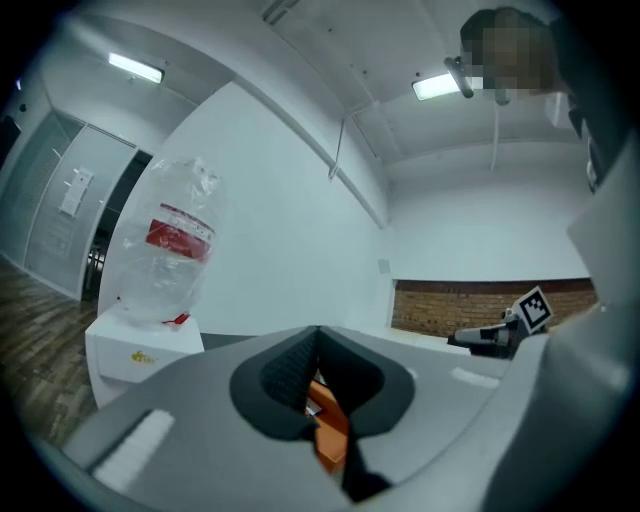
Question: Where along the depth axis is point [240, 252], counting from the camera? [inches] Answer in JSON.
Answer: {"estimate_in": 25.1}

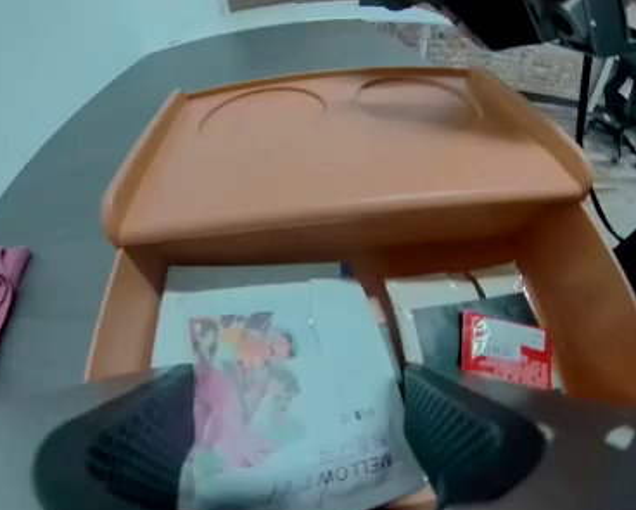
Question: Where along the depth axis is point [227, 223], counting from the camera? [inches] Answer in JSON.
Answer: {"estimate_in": 3.9}

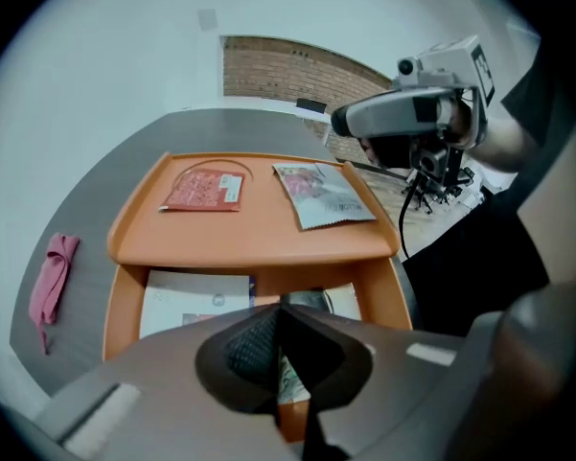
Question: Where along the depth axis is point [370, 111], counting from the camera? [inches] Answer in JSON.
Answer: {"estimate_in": 2.8}

